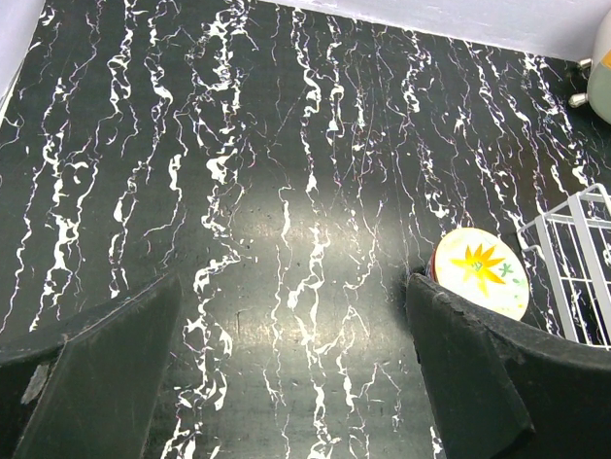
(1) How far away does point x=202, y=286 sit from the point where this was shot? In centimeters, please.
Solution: ~42.3 centimeters.
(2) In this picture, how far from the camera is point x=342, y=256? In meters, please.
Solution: ~0.481 meters.
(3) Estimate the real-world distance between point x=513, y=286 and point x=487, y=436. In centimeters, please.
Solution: ~41.6 centimeters.
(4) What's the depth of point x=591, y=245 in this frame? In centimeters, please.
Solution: ~44.3 centimeters.
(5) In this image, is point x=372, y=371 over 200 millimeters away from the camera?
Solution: Yes.
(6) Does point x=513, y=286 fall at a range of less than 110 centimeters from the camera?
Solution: Yes.
